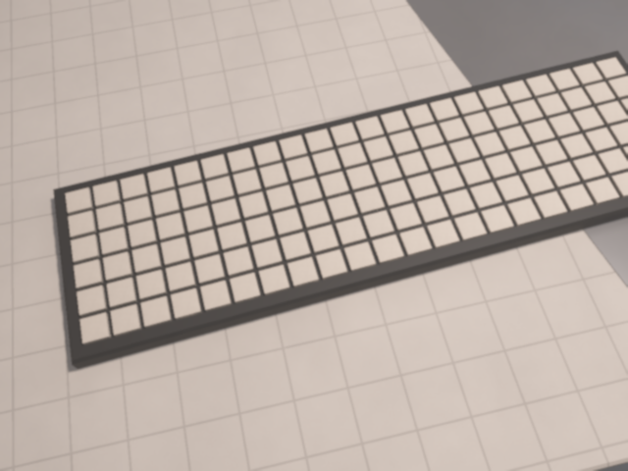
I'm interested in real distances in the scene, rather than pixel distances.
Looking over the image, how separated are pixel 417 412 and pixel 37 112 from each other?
36.0 cm

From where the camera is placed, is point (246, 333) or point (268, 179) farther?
point (268, 179)

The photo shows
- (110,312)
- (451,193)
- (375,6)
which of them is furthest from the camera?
(375,6)

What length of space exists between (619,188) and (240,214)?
255mm

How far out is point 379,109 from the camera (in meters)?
0.459

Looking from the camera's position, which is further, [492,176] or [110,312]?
[492,176]

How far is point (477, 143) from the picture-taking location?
1.438ft

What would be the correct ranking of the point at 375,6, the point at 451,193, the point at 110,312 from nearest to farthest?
the point at 110,312
the point at 451,193
the point at 375,6

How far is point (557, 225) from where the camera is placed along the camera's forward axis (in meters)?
0.410

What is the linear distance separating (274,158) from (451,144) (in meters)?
0.125

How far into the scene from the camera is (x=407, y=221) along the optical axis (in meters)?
0.411

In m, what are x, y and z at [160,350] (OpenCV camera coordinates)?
(-0.097, 0.073, 0.393)

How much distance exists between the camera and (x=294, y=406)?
0.375m

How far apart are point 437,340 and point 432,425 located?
0.173ft

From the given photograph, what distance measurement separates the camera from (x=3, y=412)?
0.377 meters

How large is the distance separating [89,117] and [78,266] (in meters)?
0.137

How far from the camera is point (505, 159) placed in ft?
1.414

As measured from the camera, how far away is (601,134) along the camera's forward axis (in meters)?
0.439

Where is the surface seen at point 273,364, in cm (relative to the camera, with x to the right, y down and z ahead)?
(-2.5, 8.0, 38.7)

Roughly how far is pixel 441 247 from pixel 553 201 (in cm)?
8.4

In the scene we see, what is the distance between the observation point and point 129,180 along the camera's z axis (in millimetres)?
431

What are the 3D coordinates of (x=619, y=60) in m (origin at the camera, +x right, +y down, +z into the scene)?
(0.232, -0.133, 0.473)

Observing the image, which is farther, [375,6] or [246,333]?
[375,6]
